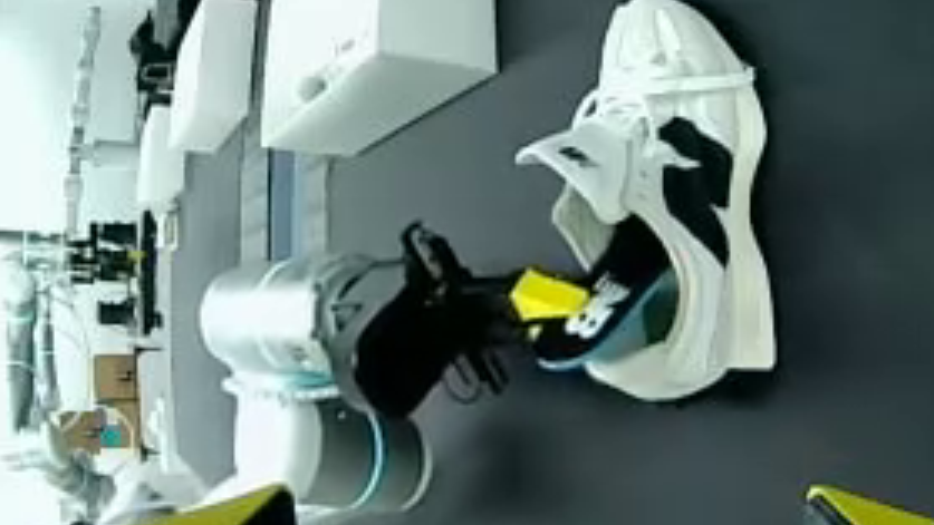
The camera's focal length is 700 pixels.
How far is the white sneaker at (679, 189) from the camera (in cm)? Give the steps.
Actual size ≈ 13.9 cm
Edges: (560, 228), (758, 164)
Size in pixels = sqrt((758 - 560)^2 + (228 - 164)^2) = 208 px
Distance from the camera = focal length * actual size / size in pixels = 700 * 13.9 / 208 = 46.8 cm
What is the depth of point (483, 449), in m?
0.708
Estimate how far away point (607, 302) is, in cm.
39.9
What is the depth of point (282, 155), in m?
1.324
